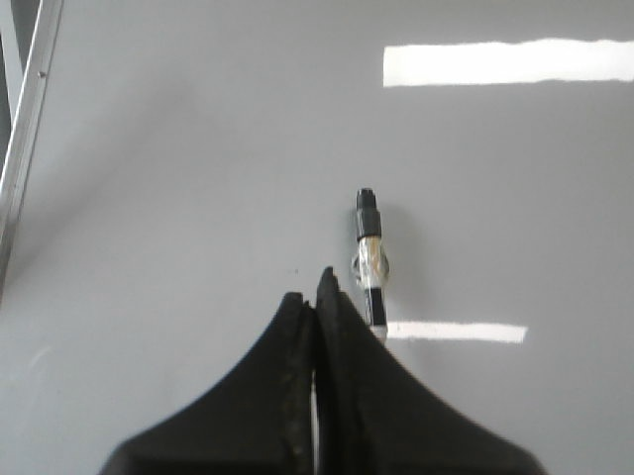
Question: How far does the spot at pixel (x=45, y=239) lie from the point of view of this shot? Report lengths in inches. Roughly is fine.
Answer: 16 inches

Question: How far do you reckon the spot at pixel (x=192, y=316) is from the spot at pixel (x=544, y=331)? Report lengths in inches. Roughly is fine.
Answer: 11 inches

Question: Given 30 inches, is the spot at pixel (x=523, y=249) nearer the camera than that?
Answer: Yes

